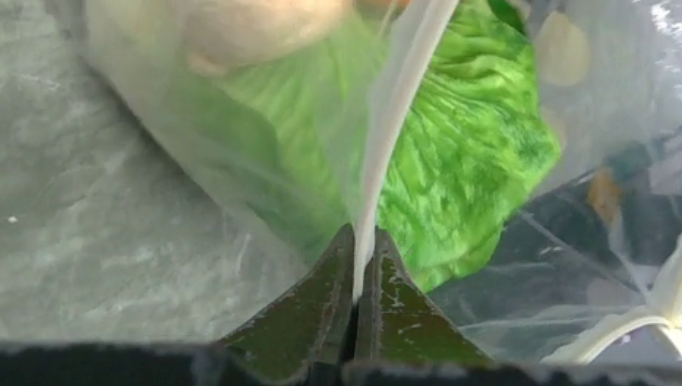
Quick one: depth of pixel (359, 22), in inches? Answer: 6.7 in.
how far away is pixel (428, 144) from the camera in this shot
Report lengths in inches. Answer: 7.2 in.
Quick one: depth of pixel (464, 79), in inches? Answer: 7.5 in.
